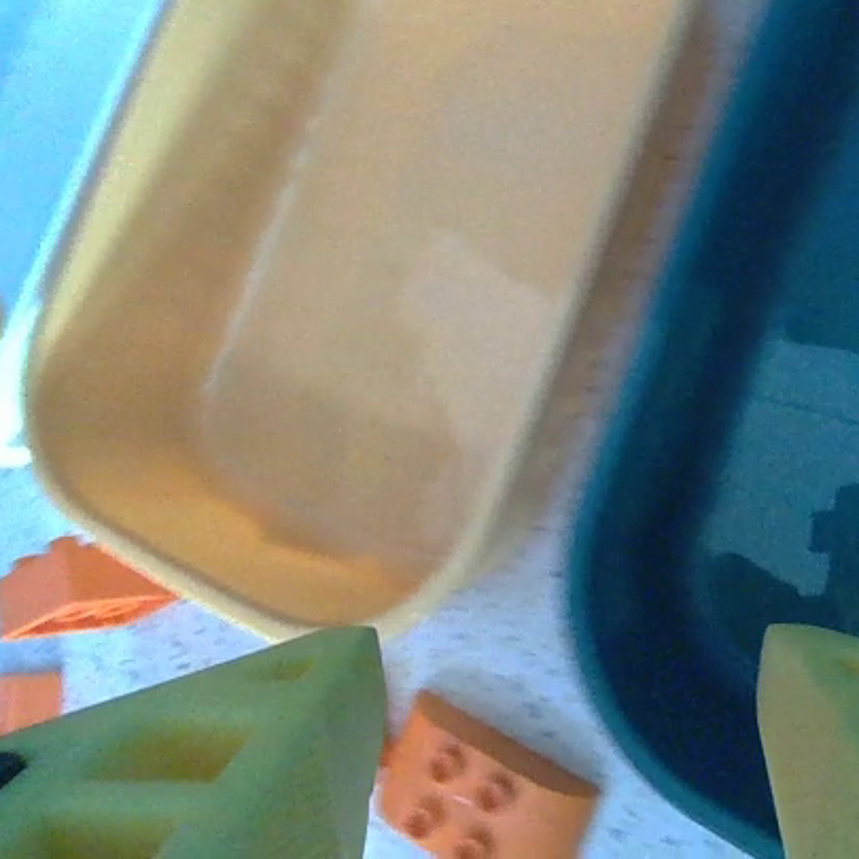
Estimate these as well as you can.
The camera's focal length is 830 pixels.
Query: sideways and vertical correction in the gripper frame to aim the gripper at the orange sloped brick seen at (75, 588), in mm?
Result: 149 mm left, then 102 mm down.
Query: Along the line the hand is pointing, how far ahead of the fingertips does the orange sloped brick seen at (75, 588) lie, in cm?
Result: About 12.5 cm.
